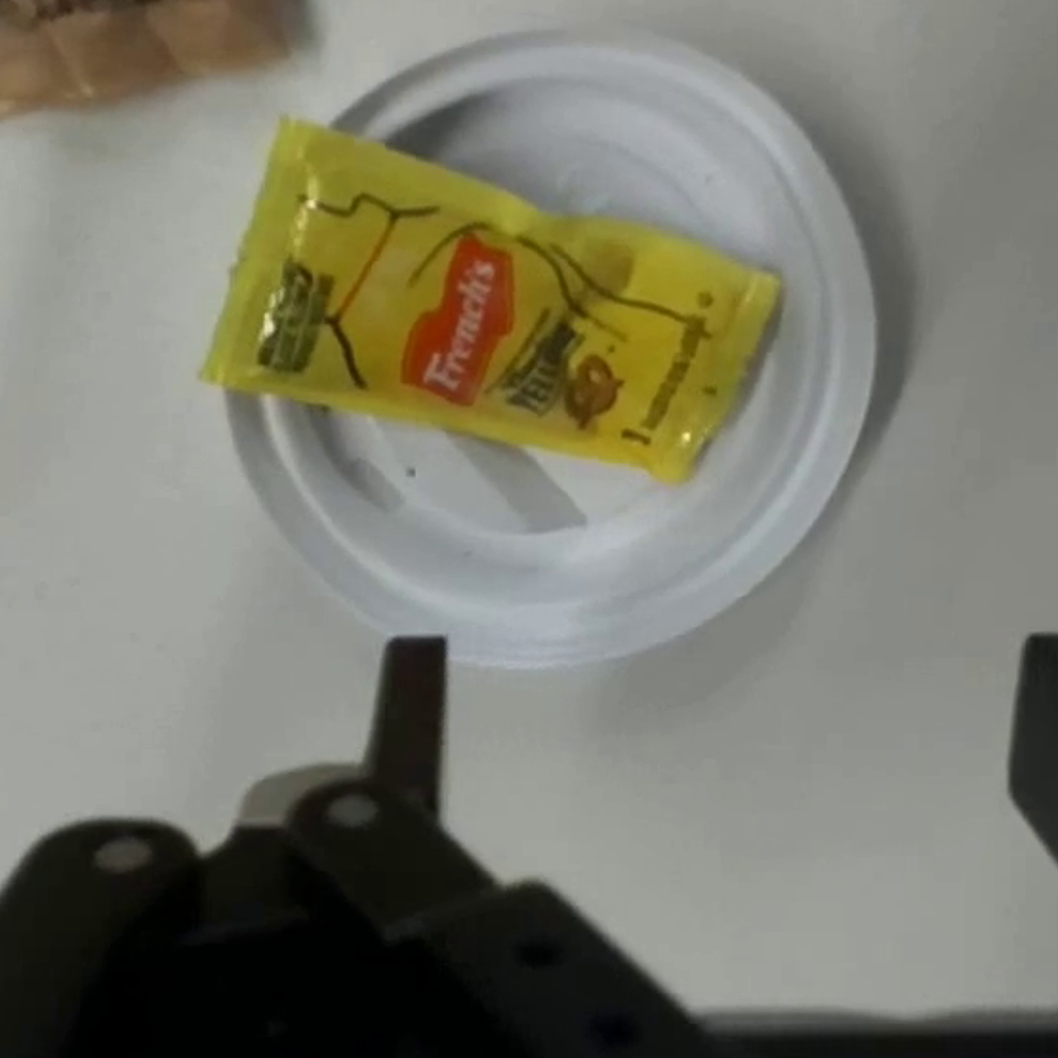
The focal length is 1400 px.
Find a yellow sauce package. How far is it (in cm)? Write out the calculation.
Position in the image: (464, 313)
Edges: (461, 429), (529, 207)
Size in pixels = sqrt((529 - 461)^2 + (429 - 207)^2) = 232 px
Real size: about 3.3 cm
Distance = focal length * real size / size in pixels = 1400 * 3.3 / 232 = 19.9 cm
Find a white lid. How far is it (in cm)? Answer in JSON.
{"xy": [557, 561], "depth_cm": 22.2}
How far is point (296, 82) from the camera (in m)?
0.20
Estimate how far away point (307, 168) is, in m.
0.18
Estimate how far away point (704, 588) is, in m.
0.22
